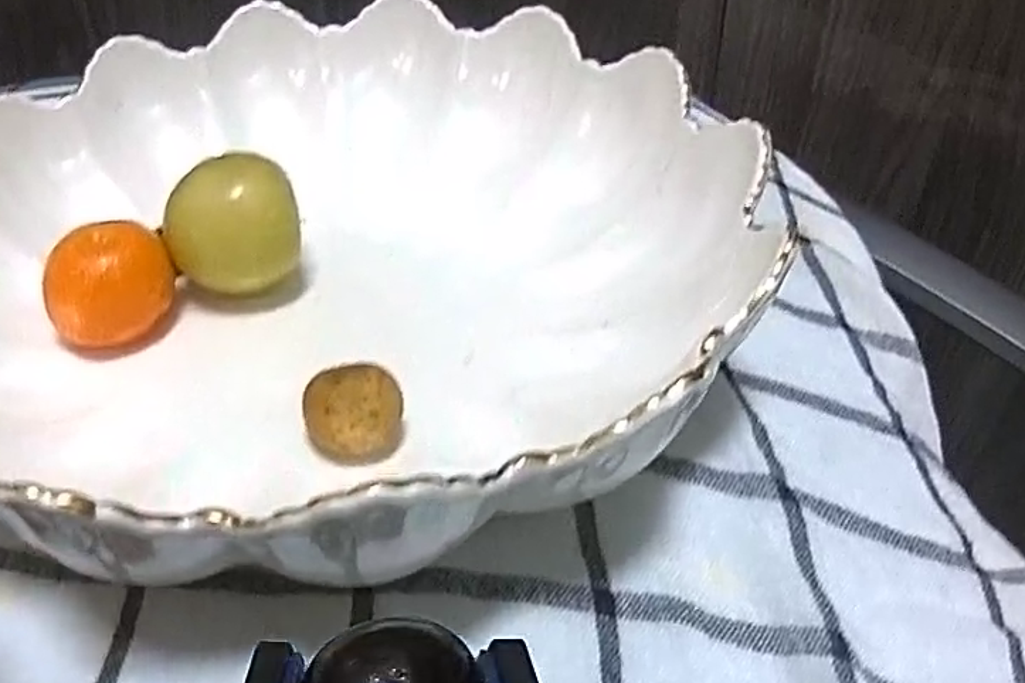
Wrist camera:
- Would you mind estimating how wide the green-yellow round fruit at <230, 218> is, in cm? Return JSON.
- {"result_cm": 4.4}
